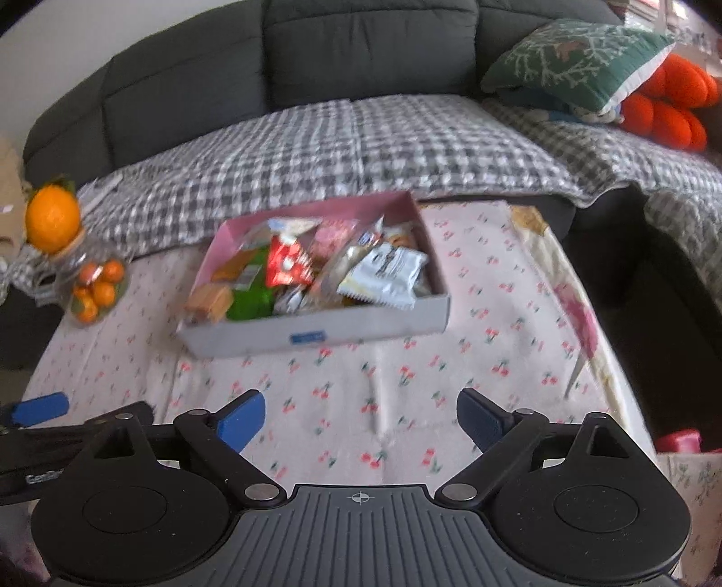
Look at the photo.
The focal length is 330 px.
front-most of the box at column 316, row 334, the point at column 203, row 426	The point at column 203, row 426.
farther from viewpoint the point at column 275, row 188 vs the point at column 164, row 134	The point at column 164, row 134.
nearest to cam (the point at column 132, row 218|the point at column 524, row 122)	The point at column 132, row 218.
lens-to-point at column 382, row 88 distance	712 millimetres.
